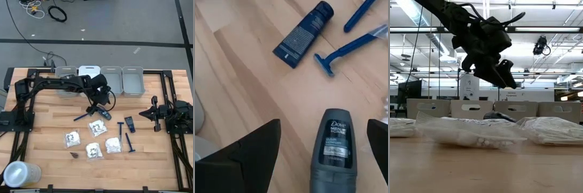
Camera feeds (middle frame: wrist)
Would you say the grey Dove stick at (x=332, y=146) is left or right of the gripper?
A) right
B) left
A
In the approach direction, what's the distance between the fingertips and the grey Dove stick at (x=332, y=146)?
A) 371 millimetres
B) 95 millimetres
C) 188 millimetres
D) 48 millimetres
D
